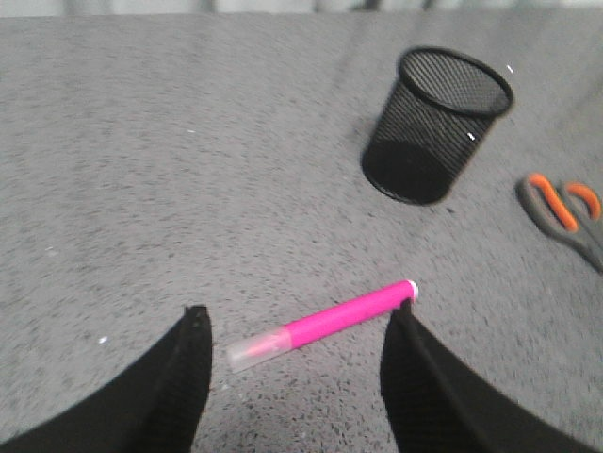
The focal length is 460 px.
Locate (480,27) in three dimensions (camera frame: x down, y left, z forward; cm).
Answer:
(-24.8, -24.6, 64.6)

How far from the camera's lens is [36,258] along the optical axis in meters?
0.28

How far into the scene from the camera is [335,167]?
395mm

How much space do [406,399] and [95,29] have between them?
19.06 inches

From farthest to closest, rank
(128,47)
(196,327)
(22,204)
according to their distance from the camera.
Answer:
(128,47) > (22,204) > (196,327)

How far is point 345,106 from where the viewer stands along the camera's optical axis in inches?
18.14

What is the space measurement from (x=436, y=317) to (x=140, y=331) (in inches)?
7.35

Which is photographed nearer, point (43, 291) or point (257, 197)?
point (43, 291)

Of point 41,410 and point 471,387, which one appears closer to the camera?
point 471,387

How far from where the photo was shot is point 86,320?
26.5cm

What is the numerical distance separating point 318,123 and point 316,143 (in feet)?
0.10

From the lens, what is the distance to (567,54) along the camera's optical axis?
24.98 inches

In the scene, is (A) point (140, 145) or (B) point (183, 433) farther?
(A) point (140, 145)

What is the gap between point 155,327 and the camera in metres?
0.27

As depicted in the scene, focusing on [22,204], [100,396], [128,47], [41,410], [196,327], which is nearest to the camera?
[100,396]

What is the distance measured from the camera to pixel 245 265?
311 millimetres

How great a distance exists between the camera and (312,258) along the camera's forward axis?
325 millimetres

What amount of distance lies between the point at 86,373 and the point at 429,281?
223mm

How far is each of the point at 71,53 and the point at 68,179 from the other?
165 mm

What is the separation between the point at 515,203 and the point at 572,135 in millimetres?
155

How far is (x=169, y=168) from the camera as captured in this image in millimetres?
357

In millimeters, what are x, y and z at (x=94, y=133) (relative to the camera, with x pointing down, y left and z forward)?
(-58, 163, 368)

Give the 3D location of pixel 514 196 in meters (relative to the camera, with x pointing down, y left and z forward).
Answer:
(-0.010, -0.187, 0.412)
